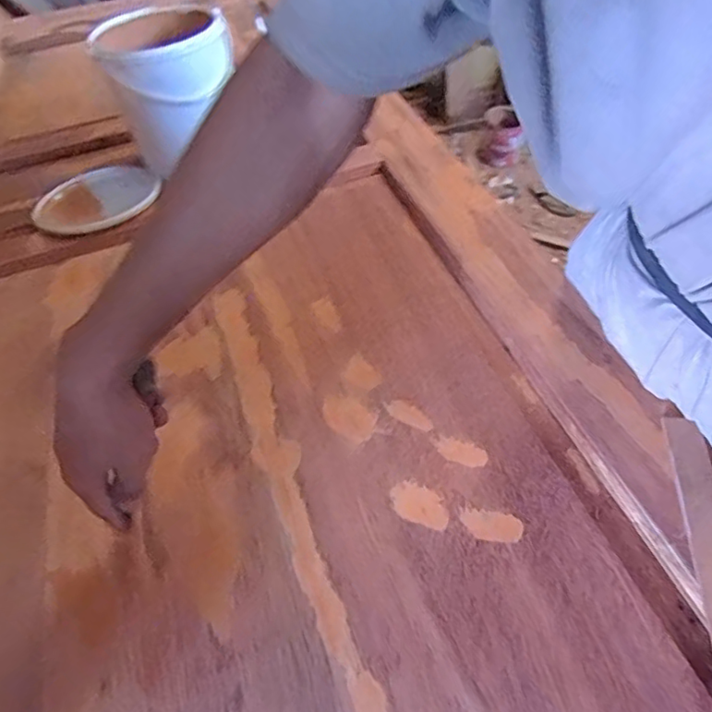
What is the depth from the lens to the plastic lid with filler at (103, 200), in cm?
84.6
